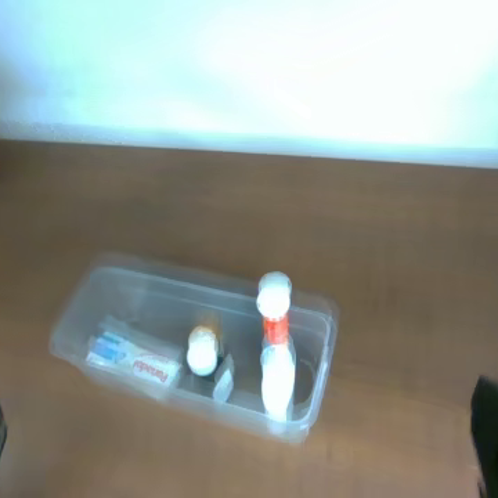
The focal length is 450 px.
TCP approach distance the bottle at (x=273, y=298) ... 33 cm
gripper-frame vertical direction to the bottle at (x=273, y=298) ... down
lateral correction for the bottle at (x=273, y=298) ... right 5 cm
